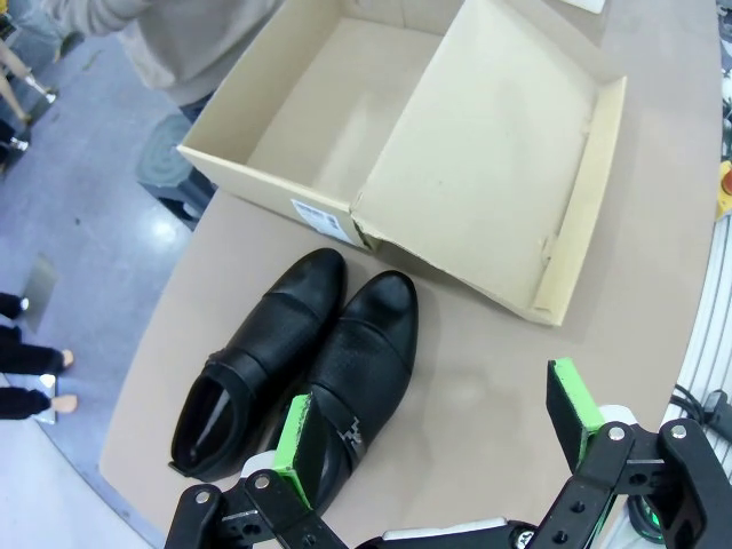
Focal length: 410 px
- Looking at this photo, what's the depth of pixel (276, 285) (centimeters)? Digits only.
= 42.9
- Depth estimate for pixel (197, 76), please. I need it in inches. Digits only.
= 24.8
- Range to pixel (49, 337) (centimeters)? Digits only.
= 168.7
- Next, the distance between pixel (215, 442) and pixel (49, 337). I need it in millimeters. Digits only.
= 2028
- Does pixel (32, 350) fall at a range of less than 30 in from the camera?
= No
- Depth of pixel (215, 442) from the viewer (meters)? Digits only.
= 0.346
